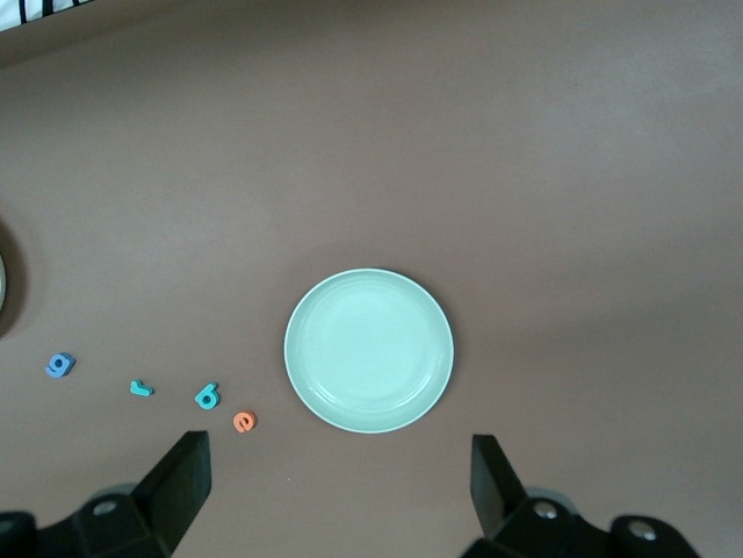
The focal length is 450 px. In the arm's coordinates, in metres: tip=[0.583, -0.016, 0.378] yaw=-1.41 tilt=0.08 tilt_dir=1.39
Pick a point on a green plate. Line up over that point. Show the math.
Green plate: pixel (367, 342)
Going straight down, the gripper lands at: (386, 302)
Error right in the image ≈ -0.023 m
Error up in the image ≈ -0.049 m
Image right, in the arm's axes = (cos(yaw), sin(yaw)) = (cos(-1.41), sin(-1.41)) = (0.160, -0.987)
Image up, in the arm's axes = (-sin(yaw), cos(yaw)) = (0.987, 0.160)
Move = error right × image right + error up × image up = -0.023 × (0.160, -0.987) + (-0.049) × (0.987, 0.160) = (-0.052, 0.015) m
New position = tip + move = (0.583, -0.016) + (-0.052, 0.015) = (0.531, -0.001) m
Distance to move = √((-0.052)² + 0.015²) = 0.054 m
Lined up before the move (within 0.02 m)? 0.054 ≥ 0.02, so no
